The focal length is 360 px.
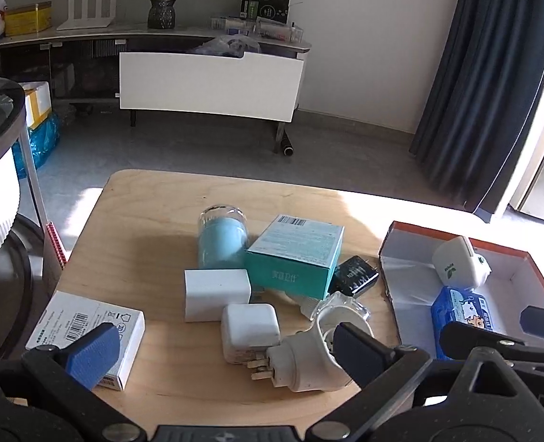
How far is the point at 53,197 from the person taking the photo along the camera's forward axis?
941mm

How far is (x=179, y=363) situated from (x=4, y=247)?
79.4 cm

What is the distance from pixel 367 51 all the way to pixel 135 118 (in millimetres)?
1065

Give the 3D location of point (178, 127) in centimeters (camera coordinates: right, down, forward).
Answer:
(-38.7, -40.0, 143.1)

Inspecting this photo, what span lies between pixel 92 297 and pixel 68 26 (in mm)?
1364

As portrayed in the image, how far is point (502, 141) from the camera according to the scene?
3.572 feet

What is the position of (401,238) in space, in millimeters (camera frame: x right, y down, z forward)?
(142, 17, 372)

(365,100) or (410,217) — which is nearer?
(410,217)

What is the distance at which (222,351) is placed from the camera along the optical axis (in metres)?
0.258

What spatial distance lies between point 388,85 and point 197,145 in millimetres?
950

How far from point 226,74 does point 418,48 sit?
977mm

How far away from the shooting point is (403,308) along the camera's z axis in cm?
33.0

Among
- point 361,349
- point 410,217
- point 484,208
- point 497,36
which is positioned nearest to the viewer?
point 361,349

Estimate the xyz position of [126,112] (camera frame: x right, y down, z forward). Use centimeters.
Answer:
(-64.8, -50.5, 147.1)

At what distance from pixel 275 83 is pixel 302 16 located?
50.3 centimetres

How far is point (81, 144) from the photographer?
120.0 centimetres

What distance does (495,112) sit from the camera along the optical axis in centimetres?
110.3

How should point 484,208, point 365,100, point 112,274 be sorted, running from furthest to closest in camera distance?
point 365,100 → point 484,208 → point 112,274

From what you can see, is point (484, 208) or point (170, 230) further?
point (484, 208)

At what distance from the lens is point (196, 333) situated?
266 mm

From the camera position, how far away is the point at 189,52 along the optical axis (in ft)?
3.401

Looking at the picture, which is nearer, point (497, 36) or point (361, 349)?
point (361, 349)

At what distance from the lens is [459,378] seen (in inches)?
2.95
